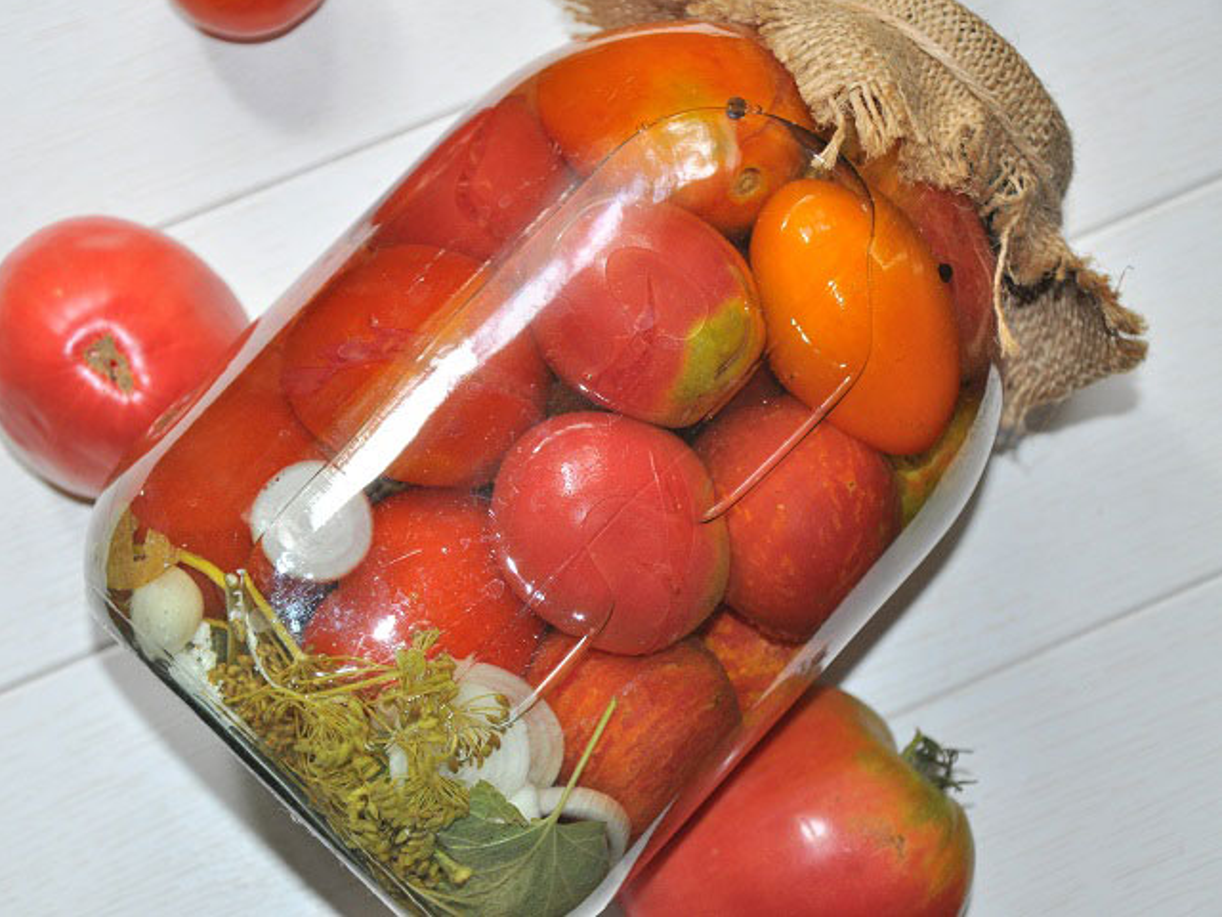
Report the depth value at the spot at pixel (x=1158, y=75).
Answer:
roughly 55.4 cm
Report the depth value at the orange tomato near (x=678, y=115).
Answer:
roughly 43.0 cm
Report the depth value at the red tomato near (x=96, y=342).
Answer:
roughly 50.0 cm
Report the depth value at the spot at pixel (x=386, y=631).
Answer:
roughly 41.1 cm
